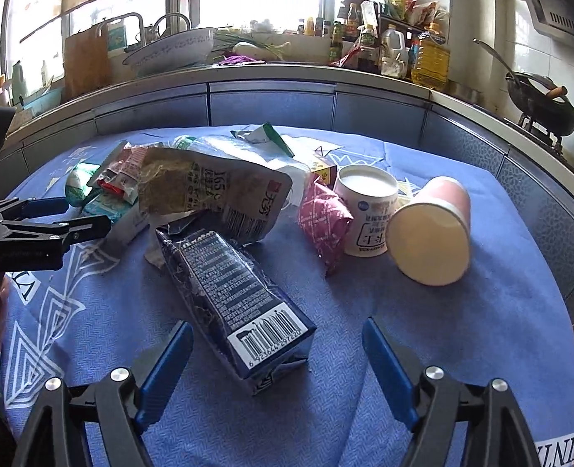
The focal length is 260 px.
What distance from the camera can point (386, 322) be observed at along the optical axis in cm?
16.3

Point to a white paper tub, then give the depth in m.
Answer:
(365, 210), 0.186 m

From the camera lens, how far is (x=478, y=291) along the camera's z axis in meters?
0.177

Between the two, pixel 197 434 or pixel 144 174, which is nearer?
pixel 197 434

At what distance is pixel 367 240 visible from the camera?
19.9 cm

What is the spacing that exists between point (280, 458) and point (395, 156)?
397mm

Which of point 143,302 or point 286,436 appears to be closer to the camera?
point 286,436

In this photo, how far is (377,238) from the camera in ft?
0.651

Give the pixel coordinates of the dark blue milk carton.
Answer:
[233,289]

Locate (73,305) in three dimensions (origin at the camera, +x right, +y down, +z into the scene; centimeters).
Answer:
(-18.0, 5.6, 15.4)

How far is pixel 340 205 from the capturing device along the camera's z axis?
0.599 ft

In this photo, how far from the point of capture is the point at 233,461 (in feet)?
0.301

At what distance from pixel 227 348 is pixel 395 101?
91.2cm

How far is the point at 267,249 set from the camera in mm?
213

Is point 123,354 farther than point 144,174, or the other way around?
point 144,174

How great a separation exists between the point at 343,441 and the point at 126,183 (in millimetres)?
267

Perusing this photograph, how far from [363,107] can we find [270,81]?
12.31 inches

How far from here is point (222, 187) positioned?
0.174 meters

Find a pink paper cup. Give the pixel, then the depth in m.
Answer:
[432, 231], 0.161 m

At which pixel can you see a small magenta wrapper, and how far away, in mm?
(324, 219), 190 mm

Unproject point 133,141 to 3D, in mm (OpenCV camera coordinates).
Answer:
(-321, -205, 447)
